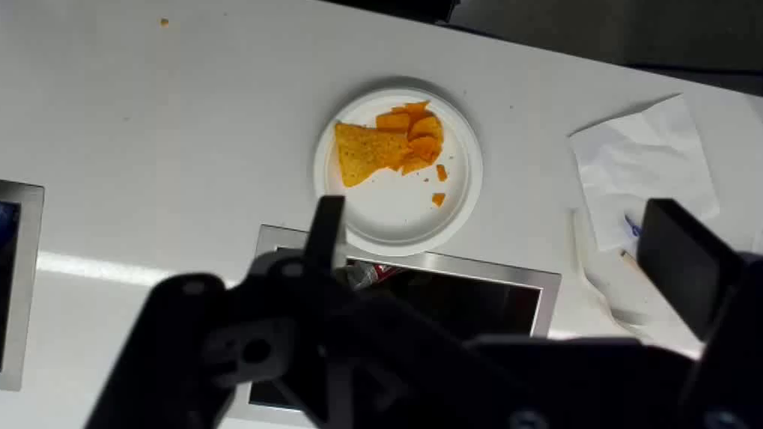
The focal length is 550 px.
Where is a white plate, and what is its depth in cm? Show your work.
Position in the image: (395, 224)
Endpoints: (355, 101), (446, 241)
Apparent size = √((446 − 355)² + (241 − 101)²) = 167 px
Actual size ≈ 15.4 cm
Distance from the camera = focal length × actual size ÷ apparent size = 550 × 15.4 ÷ 167 = 50.7 cm
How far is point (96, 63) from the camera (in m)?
0.461
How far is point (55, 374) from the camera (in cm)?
49.4
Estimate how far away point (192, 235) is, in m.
0.490
